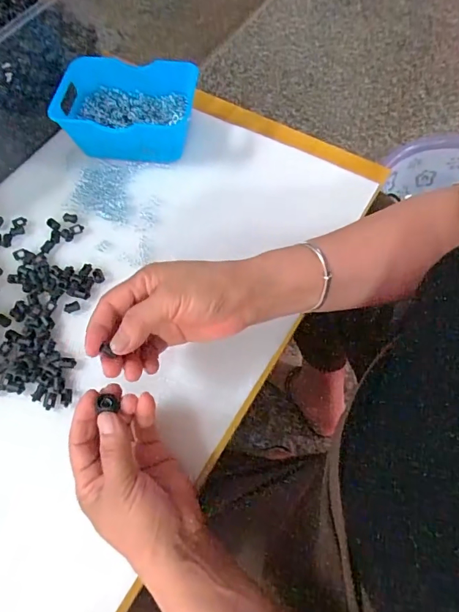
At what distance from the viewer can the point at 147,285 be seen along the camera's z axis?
1.044ft

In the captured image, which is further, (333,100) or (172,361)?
(333,100)

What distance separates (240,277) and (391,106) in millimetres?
1126

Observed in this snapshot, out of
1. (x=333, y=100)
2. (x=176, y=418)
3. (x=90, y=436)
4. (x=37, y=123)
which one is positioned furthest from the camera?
(x=333, y=100)

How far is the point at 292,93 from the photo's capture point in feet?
3.861

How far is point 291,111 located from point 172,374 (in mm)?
1022

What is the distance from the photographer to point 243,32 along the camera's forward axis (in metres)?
1.262

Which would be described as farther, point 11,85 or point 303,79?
point 303,79

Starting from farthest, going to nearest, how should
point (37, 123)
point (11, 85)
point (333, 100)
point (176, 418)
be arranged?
point (333, 100)
point (37, 123)
point (11, 85)
point (176, 418)

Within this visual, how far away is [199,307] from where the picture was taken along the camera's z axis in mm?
300

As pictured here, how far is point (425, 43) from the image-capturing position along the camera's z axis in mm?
1235

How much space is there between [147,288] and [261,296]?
8.6 centimetres

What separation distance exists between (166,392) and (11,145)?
1.085 ft

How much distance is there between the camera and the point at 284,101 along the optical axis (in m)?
1.173

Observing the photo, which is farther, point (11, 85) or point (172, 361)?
point (11, 85)

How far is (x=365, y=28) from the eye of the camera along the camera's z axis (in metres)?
1.273

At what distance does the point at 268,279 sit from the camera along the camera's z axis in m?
0.318

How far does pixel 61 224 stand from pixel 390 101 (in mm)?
1102

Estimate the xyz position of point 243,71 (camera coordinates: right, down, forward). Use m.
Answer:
(0.041, -0.710, 1.232)

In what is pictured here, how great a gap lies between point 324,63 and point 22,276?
1.154m

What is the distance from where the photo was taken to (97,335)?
0.309 metres

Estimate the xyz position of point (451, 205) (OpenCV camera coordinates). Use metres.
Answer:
(0.184, -0.084, 0.349)

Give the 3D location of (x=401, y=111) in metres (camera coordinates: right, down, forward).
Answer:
(0.486, -0.553, 1.173)
